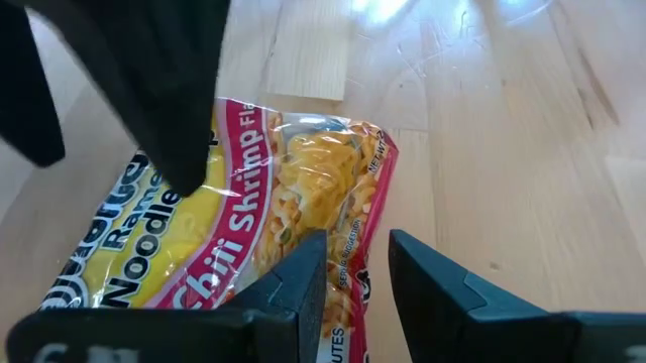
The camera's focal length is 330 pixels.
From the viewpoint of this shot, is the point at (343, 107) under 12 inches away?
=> yes
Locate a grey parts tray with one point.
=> I can't answer that: there isn't a grey parts tray in the photo.
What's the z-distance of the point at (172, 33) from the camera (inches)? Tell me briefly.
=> The point at (172, 33) sits 2.9 inches from the camera.
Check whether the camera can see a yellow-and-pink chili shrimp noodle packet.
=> yes
